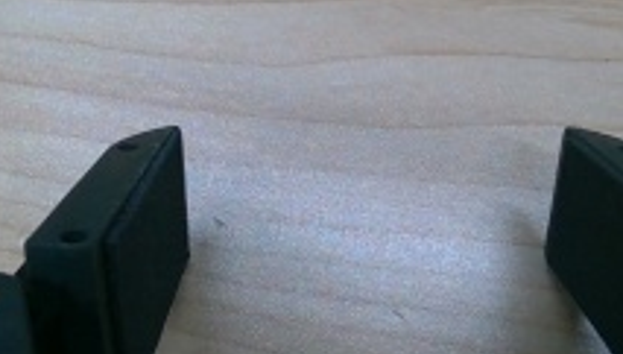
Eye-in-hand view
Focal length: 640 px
Where along the depth axis is the spot at x=598, y=48, counting from the camera?
A: 12.9 cm
B: 7.1 cm
Answer:
A
Could you estimate how far the spot at x=554, y=27 is from the camera?
A: 13.1 cm
B: 7.5 cm
Answer:
A
What's the length of the vector from the spot at x=554, y=27 to the spot at x=451, y=89?
A: 5.0 cm
B: 8.8 cm
C: 2.8 cm
Answer:
C
